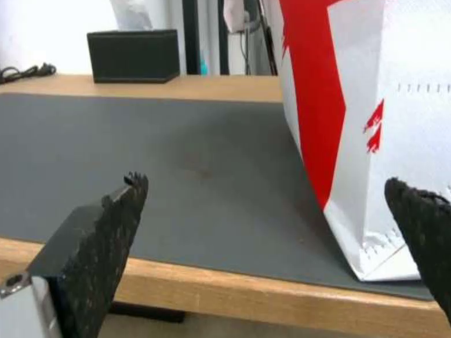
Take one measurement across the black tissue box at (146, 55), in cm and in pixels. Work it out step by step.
Physical size ~ 22.4 cm
Edge pixels: (90, 57), (178, 55)
Size in the image = sqrt((178 - 90)**2 + (57 - 55)**2) = 88 px
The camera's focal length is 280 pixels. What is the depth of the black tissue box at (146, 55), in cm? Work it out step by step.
Distance = focal length * physical size / size in the image = 280 * 22.4 / 88 = 71.3 cm
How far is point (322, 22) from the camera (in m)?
0.181
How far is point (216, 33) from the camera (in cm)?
141.9
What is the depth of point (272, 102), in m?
0.555
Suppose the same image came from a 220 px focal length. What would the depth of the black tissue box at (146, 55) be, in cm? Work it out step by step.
Distance = focal length * physical size / size in the image = 220 * 22.4 / 88 = 56.0 cm
